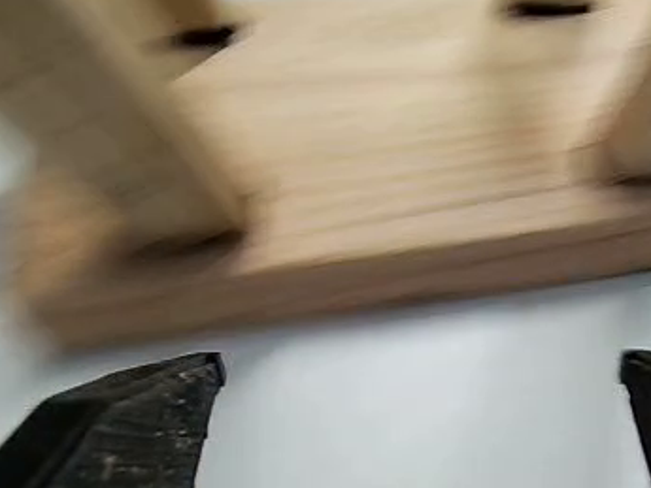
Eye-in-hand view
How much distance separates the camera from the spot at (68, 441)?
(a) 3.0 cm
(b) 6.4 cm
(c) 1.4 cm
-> (b)
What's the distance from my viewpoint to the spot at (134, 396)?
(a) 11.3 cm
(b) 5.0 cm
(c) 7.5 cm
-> (c)
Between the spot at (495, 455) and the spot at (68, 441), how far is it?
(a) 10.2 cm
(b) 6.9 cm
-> (a)
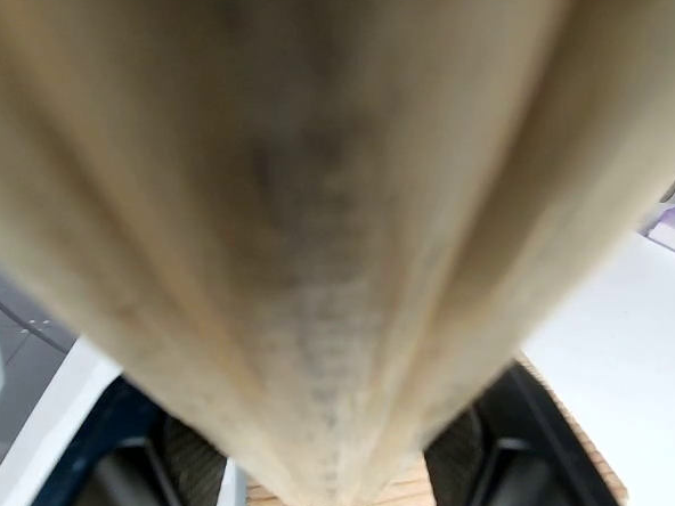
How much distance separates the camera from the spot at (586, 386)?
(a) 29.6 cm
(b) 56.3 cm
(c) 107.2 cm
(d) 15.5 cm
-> (a)
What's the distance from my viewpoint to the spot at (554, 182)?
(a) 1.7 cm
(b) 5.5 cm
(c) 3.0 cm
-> (b)
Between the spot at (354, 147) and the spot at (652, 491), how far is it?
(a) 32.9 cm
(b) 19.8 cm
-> (a)
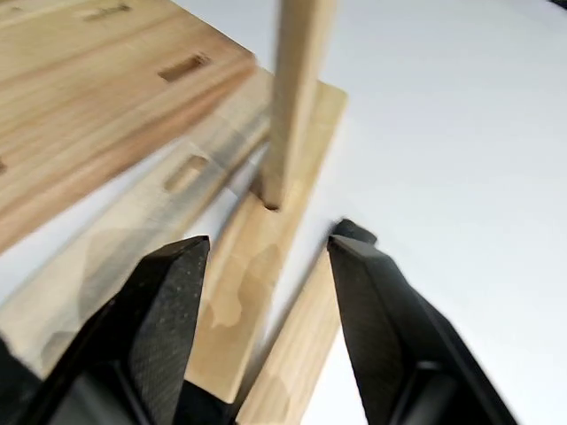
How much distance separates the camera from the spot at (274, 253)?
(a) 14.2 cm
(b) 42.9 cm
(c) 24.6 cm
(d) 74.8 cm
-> (a)
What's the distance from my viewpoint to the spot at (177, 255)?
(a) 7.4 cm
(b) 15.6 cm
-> (a)
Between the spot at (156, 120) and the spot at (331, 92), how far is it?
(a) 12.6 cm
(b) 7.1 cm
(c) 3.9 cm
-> (a)
